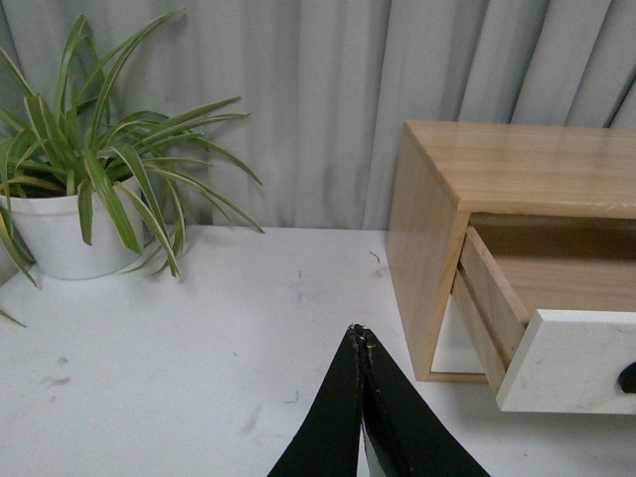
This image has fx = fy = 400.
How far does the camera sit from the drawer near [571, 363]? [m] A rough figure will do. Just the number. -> 0.22
